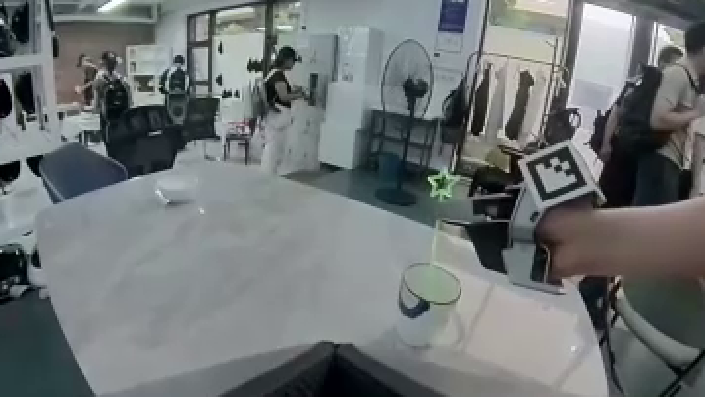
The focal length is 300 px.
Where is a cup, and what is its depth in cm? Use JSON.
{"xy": [434, 311], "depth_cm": 33.5}
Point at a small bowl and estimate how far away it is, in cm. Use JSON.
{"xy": [177, 189], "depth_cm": 68.2}
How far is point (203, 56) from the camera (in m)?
5.036
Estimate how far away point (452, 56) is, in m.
2.989
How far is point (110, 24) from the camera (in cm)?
425.6
